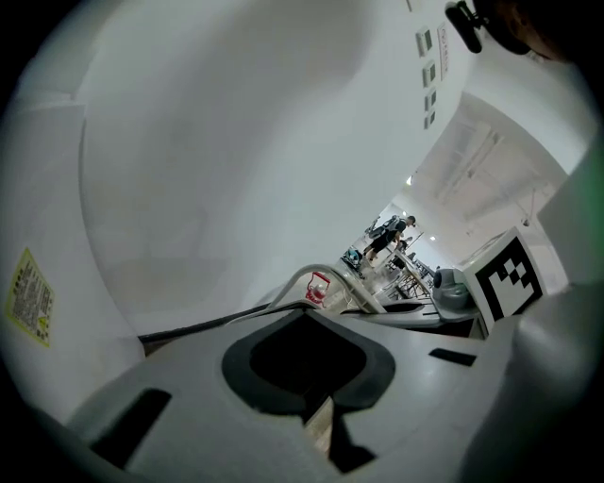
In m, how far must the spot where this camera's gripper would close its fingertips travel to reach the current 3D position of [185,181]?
0.245

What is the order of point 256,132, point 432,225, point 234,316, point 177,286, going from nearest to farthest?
point 256,132
point 177,286
point 234,316
point 432,225

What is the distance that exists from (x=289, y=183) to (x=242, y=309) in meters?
0.719

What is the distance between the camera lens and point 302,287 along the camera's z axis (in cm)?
69.4

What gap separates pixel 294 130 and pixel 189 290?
0.493 metres

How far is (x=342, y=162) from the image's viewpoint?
0.348m

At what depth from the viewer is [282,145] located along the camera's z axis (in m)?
0.229

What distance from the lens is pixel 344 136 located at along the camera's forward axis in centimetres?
28.3

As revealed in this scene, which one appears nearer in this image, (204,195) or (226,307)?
(204,195)

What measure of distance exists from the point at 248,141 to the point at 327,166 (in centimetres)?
20.4

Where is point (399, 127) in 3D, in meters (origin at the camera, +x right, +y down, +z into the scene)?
(0.345, -0.397, 0.354)

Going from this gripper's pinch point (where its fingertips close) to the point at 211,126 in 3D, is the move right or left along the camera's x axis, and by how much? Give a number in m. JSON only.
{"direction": "left", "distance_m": 0.129}

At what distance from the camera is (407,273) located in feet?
5.460

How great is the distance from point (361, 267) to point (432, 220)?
318.9 cm

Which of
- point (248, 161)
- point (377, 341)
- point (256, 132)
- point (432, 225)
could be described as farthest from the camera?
point (432, 225)

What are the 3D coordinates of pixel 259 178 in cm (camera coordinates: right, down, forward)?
(-7.9, -12.1, 25.4)

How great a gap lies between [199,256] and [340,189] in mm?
442

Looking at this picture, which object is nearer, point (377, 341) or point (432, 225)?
point (377, 341)

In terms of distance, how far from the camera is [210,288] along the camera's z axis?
41.3 cm

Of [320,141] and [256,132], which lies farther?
[320,141]

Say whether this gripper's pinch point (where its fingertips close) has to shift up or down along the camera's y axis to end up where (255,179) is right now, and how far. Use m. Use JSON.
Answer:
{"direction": "up", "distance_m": 0.172}

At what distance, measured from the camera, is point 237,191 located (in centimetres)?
24.7

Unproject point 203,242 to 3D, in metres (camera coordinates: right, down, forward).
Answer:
(-0.215, 0.002, 0.280)

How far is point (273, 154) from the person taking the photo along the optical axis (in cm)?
23.2

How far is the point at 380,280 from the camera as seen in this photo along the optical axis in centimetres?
301.4

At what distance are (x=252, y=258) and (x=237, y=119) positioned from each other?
0.363m

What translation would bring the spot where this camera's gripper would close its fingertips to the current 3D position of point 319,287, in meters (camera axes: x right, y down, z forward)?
(0.077, 0.148, 0.497)
